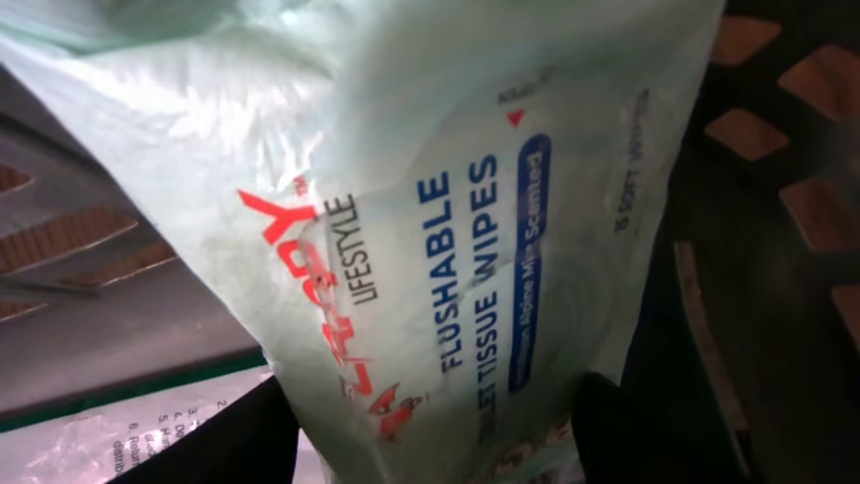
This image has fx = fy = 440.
Q1. How far do the fingertips need to slide left or right to match up with the pale green packet, in m? Answer in a sentence.
A1. That's 0.004 m left.

Q2. Am I supposed to move up or down in my camera frame to point at the pale green packet? Tell me briefly.
A2. In the picture, up.

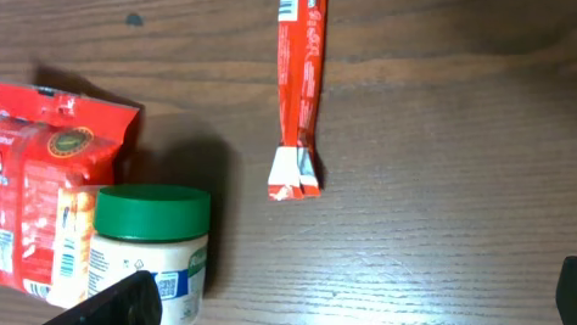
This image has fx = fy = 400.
Q3. How far do the fingertips need to slide left or right to match up with the package seen at column 59, row 130, in m? Answer in a sentence.
A3. That's 0.209 m left.

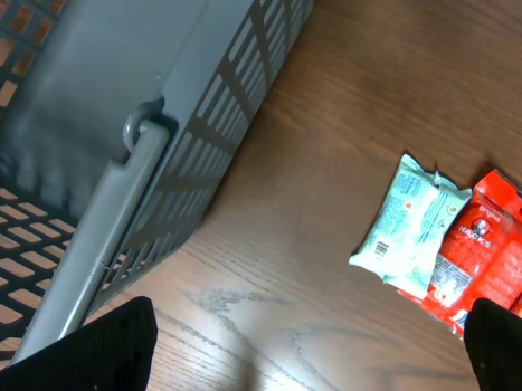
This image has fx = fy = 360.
Q4. How far do the fingertips need to slide left or right to match up with the package seen at column 425, row 200, in m? Answer in a sentence.
A4. That's 0.123 m right.

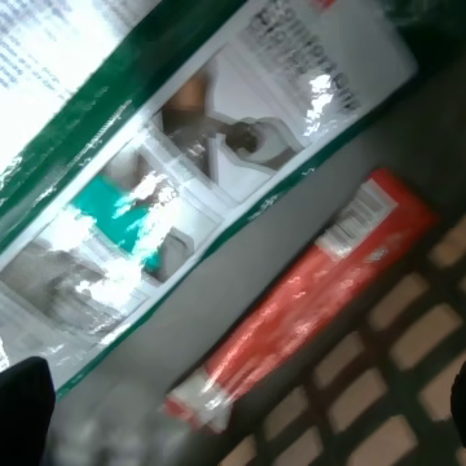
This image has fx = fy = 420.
Q5. How far do the fingertips need to slide left or right to match up with the red snack packet, in m? Answer in a sentence.
A5. That's 0.040 m right.

